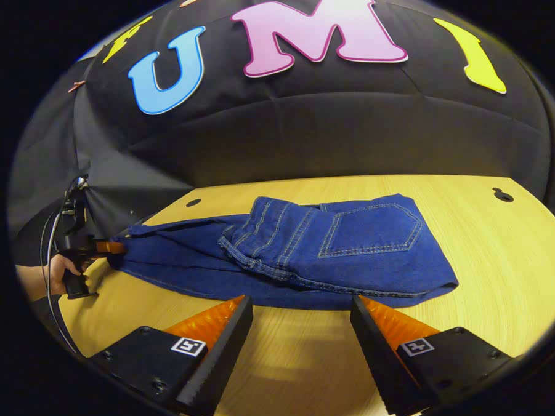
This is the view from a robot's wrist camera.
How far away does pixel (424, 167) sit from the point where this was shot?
378 millimeters
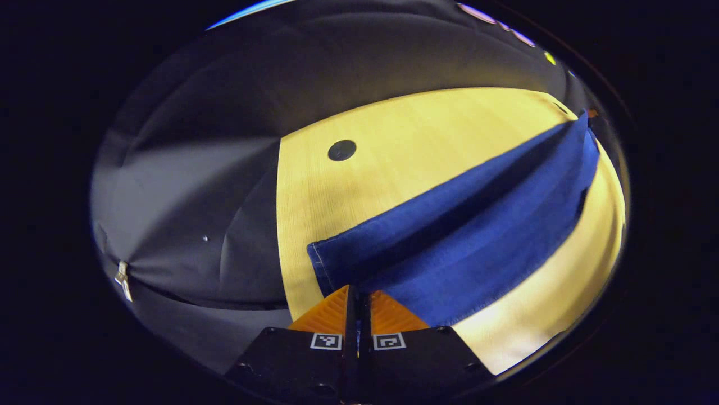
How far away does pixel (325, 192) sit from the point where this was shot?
310 millimeters
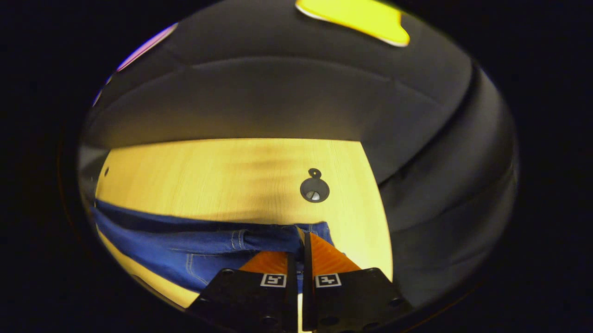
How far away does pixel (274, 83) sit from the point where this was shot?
167 millimeters
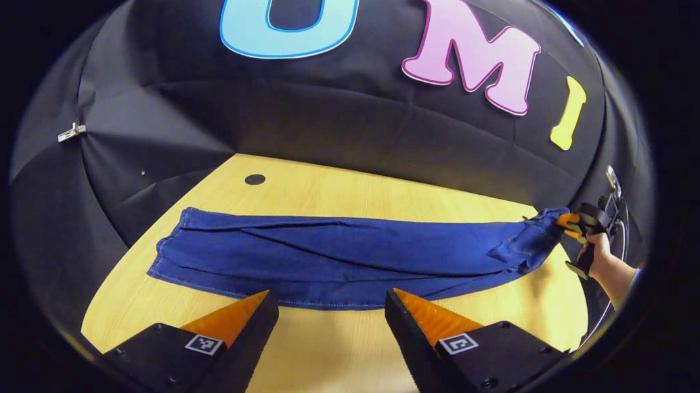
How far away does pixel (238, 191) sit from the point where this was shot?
483 millimeters
